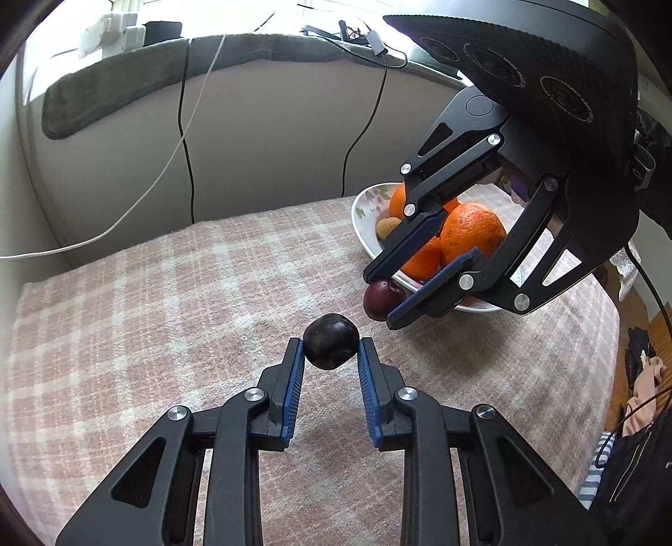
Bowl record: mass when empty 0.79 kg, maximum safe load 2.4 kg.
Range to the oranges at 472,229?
About 0.171 m
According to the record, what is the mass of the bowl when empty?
0.79 kg
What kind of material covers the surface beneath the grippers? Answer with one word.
Cloth
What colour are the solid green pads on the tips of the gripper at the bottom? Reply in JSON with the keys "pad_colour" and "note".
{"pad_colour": "blue", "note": "The pads are blue, not green."}
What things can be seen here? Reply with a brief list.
Two grippers, dark round fruits, a bowl, oranges, cables, checked cloth
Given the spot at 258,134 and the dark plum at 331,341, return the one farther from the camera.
The spot at 258,134
